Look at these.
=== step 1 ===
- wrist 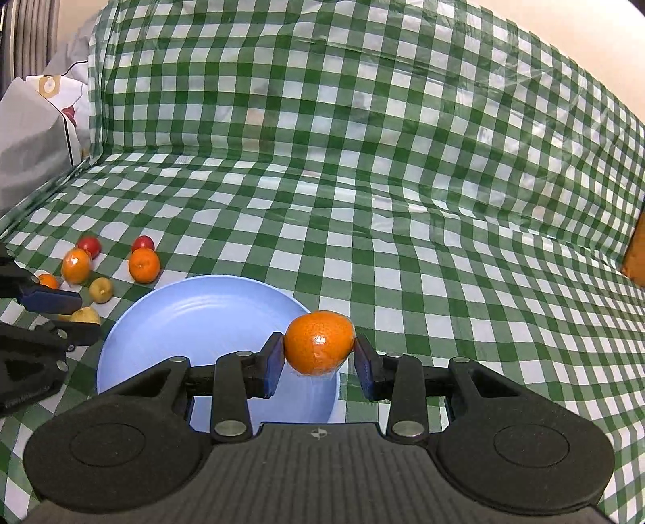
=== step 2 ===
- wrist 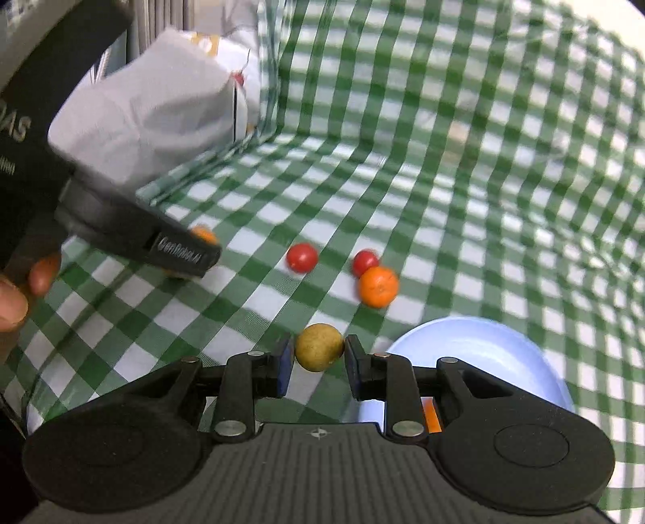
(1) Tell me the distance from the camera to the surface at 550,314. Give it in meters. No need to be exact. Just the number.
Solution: 0.28
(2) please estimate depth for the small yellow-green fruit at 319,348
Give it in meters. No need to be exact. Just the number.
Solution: 0.13
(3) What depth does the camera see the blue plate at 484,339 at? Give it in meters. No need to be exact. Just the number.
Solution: 0.24
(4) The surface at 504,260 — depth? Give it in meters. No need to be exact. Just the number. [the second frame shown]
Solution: 0.34
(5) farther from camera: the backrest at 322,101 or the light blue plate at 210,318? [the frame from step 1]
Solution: backrest
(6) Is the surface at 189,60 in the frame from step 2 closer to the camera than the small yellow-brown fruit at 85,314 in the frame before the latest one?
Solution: no
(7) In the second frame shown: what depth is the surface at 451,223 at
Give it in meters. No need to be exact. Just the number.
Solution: 0.39
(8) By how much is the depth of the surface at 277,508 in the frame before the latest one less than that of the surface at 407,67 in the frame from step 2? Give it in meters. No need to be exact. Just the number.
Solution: 0.37
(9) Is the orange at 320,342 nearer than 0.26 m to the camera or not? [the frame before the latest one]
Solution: yes
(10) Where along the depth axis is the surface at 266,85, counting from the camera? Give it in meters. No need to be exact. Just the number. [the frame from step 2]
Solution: 0.47
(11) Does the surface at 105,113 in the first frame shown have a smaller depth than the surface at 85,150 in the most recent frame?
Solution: no
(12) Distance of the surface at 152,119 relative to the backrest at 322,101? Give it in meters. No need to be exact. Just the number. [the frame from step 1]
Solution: 0.34
